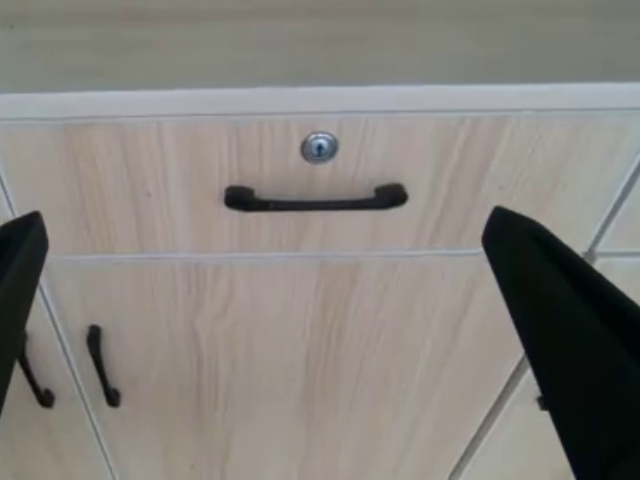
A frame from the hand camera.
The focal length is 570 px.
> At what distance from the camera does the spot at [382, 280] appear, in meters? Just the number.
0.483
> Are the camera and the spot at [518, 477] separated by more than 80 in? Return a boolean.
False
